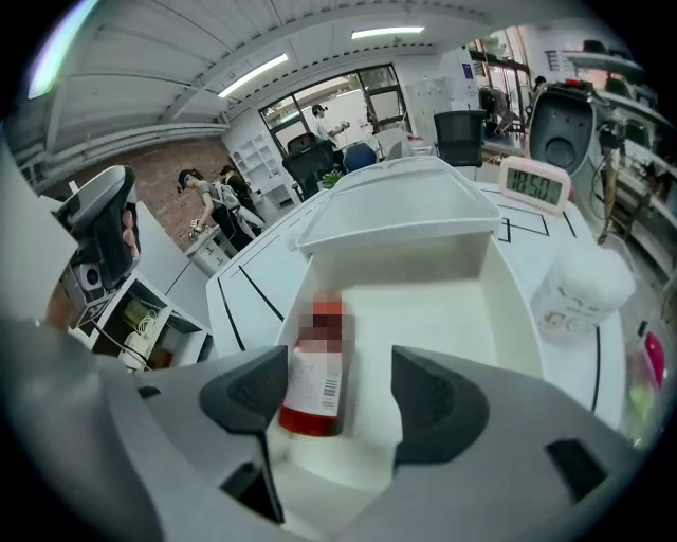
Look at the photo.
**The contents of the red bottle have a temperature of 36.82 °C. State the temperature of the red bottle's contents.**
36.82 °C

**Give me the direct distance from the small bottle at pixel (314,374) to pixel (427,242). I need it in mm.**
approx. 144mm

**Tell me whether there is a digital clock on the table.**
Yes, there is.

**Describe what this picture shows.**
A gripper is positioned over an open white box holding a red bottle with a white label, on a table in a workshop-like room with people in the background.

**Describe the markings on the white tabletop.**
The white tabletop is marked with black lines.

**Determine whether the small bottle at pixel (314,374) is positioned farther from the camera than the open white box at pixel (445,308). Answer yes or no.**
no

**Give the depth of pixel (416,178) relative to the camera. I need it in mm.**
approx. 194mm

